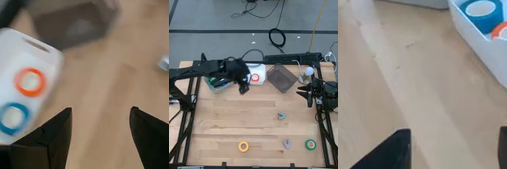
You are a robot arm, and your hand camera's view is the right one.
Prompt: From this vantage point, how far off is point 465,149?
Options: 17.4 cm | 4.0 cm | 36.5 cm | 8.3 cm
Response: 36.5 cm

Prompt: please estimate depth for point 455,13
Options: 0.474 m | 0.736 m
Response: 0.474 m

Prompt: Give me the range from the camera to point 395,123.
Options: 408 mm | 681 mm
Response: 408 mm

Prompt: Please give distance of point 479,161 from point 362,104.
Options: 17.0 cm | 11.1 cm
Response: 17.0 cm

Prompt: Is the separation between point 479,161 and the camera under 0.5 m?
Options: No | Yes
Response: Yes

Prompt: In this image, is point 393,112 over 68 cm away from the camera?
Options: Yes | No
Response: No

